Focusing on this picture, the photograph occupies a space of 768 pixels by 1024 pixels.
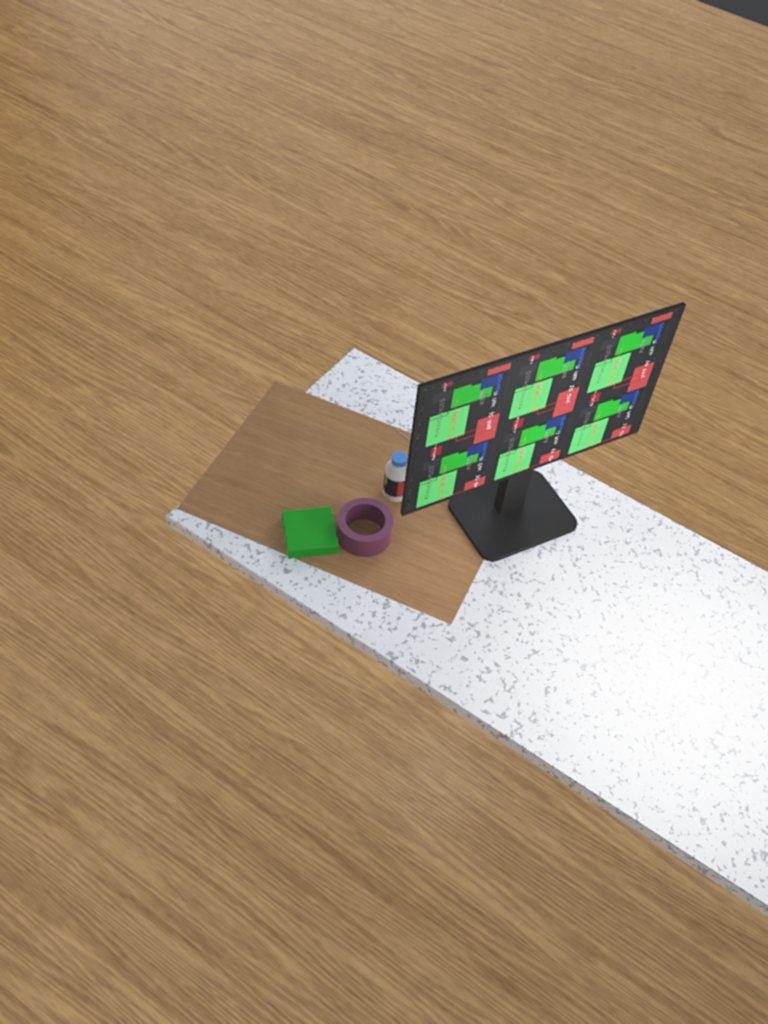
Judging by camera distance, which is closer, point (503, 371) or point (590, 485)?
point (503, 371)

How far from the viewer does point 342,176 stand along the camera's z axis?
4367 millimetres

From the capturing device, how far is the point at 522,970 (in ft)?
8.031

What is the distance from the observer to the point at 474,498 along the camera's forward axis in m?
2.104

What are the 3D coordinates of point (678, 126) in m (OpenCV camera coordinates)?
(1.335, -1.747, 4.800)

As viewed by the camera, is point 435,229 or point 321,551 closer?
point 321,551

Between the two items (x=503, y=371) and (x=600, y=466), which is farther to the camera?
(x=600, y=466)

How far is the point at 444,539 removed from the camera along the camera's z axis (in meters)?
2.046

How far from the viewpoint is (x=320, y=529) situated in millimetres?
2008

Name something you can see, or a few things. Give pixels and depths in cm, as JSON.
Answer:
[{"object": "box", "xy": [310, 532], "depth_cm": 200.2}, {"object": "bottle", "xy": [395, 477], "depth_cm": 204.0}]

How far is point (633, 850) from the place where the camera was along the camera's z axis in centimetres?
264.8

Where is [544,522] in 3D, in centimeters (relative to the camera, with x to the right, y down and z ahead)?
(31.5, 2.1, 207.8)

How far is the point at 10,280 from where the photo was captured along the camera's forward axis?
381.6 centimetres

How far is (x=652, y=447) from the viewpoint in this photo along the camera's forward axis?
3.526 meters

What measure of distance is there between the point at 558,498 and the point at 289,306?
198.6cm

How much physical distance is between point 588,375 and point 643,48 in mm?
4065

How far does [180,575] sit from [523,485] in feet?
4.458

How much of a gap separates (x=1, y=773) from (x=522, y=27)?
171.64 inches
